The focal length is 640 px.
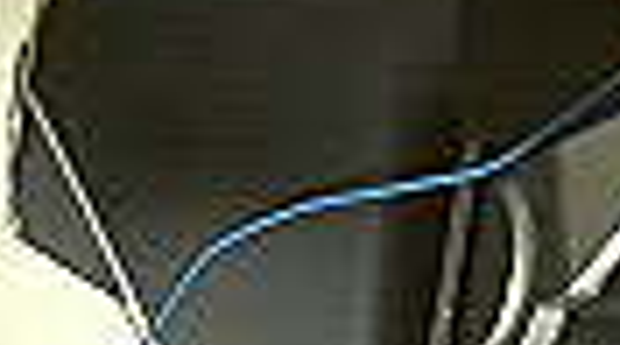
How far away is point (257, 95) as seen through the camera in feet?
1.194

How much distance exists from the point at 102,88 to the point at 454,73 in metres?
0.196

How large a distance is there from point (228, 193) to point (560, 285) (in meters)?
0.178

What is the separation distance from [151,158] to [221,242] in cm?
5.6

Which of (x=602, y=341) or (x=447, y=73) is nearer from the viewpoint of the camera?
(x=602, y=341)

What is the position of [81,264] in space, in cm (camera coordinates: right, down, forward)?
(-13.8, 5.7, 41.3)

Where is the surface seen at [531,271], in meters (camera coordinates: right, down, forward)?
(0.106, 0.047, 0.292)

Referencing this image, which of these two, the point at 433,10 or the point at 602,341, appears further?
the point at 433,10

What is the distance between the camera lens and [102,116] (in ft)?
1.143

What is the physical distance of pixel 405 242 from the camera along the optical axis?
1.168 feet

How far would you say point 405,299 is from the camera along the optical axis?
35.0cm

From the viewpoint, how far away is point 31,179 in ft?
1.144

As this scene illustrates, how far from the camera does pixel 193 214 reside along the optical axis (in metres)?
0.348

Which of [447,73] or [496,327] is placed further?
[447,73]

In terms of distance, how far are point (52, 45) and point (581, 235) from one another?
10.82 inches

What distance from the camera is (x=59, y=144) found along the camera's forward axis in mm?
342

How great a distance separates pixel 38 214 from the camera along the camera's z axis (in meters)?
0.394

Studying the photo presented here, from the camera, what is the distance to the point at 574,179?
0.283 m

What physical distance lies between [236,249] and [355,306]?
7.2cm

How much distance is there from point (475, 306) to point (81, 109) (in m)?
0.224

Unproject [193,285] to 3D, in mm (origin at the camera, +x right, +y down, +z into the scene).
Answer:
(-59, 59, 341)
